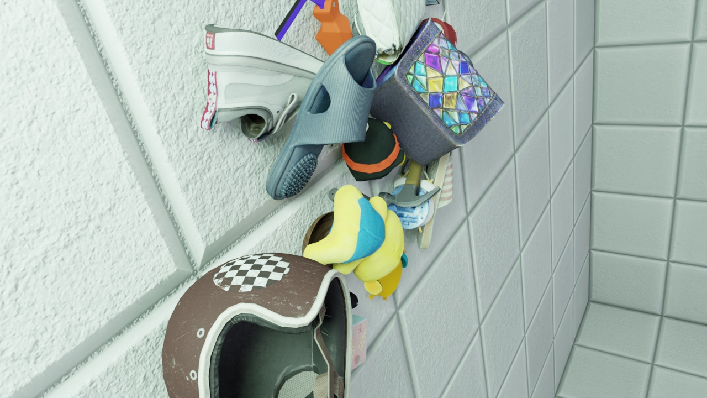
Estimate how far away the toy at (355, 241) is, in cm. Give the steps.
Edge pixels: (308, 243), (395, 290)
Physical span across the line of sight: about 16.1 cm
Span in pixels = sqrt((395 - 308)^2 + (290 - 243)^2) = 99 px
Focal length: about 510 px
Depth = focal length * physical span / span in pixels = 510 * 16.1 / 99 = 82.9 cm
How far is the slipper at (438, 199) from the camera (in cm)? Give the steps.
Edge pixels: (443, 155), (427, 248)
Physical span across the line of sight: about 20.0 cm
Span in pixels = sqrt((443 - 427)^2 + (248 - 155)^2) = 94 px
Depth = focal length * physical span / span in pixels = 510 * 20.0 / 94 = 108.5 cm
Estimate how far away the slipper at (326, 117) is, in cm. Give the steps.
Edge pixels: (363, 35), (286, 198)
Physical span across the line of sight: about 24.3 cm
Span in pixels = sqrt((363 - 286)^2 + (198 - 35)^2) = 180 px
Depth = focal length * physical span / span in pixels = 510 * 24.3 / 180 = 68.8 cm
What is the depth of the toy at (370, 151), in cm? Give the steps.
Edge pixels: (368, 117), (396, 167)
Physical span across the line of sight: about 9.4 cm
Span in pixels = sqrt((396 - 368)^2 + (167 - 117)^2) = 57 px
Depth = focal length * physical span / span in pixels = 510 * 9.4 / 57 = 84.1 cm
